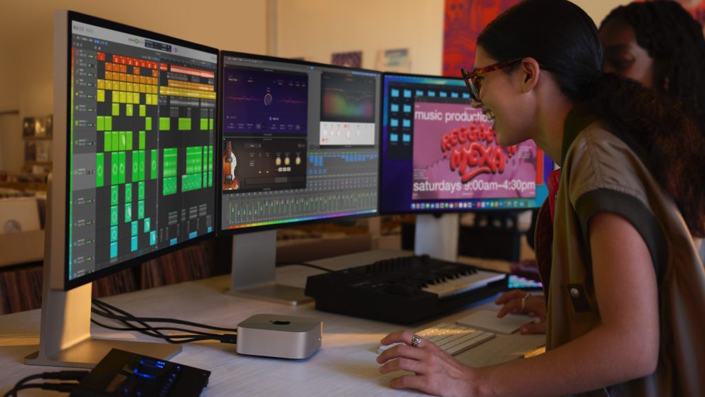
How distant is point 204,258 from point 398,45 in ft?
10.5

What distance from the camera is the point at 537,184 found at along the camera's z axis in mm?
2068

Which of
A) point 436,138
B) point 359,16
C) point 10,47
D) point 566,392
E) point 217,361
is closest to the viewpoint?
point 566,392

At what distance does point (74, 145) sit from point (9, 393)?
1.12 ft

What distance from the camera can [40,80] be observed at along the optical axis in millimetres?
4055

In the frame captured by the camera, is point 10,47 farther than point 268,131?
Yes

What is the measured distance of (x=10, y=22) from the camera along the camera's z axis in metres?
3.95

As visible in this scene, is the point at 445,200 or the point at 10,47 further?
the point at 10,47

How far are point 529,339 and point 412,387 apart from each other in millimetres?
432

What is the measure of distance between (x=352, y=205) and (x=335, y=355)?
2.13 ft

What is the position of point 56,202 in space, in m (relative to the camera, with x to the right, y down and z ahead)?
(-0.41, 0.01, 0.97)

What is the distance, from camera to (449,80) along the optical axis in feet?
6.45

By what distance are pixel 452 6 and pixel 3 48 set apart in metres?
2.81

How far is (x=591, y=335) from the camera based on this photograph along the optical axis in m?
0.95

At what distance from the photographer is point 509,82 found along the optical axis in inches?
45.5

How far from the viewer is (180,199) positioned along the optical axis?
52.8 inches

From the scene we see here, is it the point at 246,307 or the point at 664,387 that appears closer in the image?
the point at 664,387

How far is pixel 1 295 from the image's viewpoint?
173cm

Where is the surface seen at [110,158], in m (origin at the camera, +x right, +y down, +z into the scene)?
(-0.37, -0.06, 1.08)

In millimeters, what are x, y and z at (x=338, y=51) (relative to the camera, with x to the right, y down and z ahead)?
(-105, -1098, 5277)

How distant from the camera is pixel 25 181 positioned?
12.5ft

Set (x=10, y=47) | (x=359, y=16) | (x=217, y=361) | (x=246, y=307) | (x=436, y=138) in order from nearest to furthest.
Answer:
(x=217, y=361) < (x=246, y=307) < (x=436, y=138) < (x=10, y=47) < (x=359, y=16)

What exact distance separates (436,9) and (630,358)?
424 centimetres
